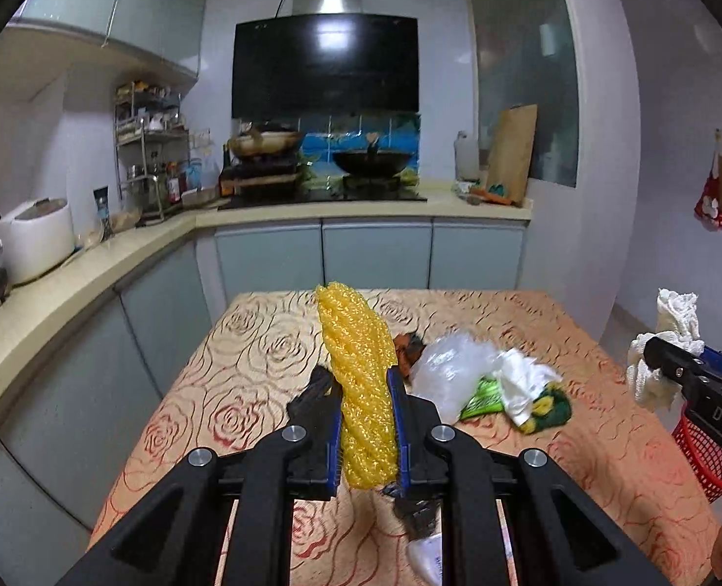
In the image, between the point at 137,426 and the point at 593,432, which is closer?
the point at 593,432

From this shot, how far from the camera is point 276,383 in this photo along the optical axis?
34.8cm

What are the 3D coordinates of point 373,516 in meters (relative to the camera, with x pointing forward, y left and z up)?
(0.198, -0.010, -0.182)

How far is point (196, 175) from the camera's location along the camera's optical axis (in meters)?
1.156

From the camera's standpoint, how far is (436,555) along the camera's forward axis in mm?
142

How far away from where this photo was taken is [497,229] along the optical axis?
98.0 cm

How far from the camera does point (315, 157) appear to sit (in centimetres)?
133.4

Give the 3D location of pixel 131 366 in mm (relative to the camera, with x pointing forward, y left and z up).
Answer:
(520, 518, -159)

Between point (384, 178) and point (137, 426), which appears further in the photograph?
point (384, 178)

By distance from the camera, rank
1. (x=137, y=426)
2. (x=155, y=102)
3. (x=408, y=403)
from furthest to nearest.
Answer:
(x=155, y=102) → (x=137, y=426) → (x=408, y=403)

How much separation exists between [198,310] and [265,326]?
23.99 inches

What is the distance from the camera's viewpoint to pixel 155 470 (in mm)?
212

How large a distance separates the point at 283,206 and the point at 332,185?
1.340ft

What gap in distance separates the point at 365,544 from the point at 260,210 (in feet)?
2.999

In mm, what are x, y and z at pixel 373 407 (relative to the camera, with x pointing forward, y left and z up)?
(89, -4, -35)

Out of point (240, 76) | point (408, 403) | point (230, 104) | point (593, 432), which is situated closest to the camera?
point (408, 403)

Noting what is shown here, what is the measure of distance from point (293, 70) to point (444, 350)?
4.404ft

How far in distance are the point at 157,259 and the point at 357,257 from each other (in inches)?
24.25

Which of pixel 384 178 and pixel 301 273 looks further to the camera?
pixel 384 178

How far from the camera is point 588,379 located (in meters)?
0.321

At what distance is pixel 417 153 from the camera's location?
1.359m

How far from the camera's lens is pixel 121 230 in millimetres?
799

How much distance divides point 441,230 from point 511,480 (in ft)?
3.188
